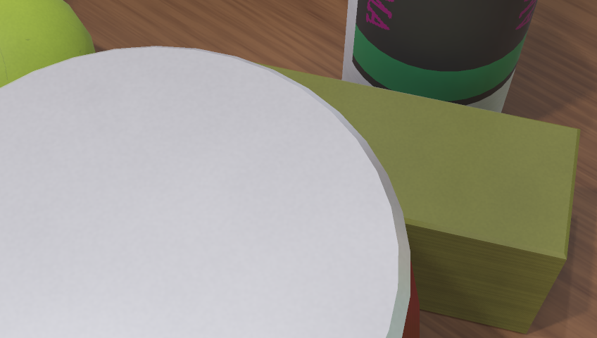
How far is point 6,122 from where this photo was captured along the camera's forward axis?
0.147m

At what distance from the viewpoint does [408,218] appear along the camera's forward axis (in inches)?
8.98

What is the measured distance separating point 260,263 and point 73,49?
148 millimetres

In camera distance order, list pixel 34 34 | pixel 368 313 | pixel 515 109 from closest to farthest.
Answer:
pixel 368 313 < pixel 34 34 < pixel 515 109

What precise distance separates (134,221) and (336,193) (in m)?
0.031

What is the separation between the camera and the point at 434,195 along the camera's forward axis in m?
0.232

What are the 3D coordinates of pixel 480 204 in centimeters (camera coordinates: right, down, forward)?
(4.5, 0.9, 23.1)

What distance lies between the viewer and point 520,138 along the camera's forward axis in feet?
0.793

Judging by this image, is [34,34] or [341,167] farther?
[34,34]

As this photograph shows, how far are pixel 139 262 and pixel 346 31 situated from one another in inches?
6.32

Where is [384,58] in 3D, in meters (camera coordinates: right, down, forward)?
(0.024, -0.031, 0.260)

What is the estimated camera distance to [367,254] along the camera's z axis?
0.442ft

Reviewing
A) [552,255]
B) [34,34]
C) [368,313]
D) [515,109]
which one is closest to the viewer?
[368,313]

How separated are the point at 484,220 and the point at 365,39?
2.58 inches

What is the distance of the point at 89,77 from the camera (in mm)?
152

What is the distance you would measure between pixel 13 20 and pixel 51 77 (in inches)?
4.28

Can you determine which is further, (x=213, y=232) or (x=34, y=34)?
(x=34, y=34)

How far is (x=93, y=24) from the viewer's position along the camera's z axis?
0.324 metres

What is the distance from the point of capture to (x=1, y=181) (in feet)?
0.462

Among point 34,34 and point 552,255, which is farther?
point 34,34

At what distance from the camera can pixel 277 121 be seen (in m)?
0.147

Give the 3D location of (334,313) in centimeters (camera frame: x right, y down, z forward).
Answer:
(0.5, 2.0, 12.9)

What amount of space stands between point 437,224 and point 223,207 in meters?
0.100
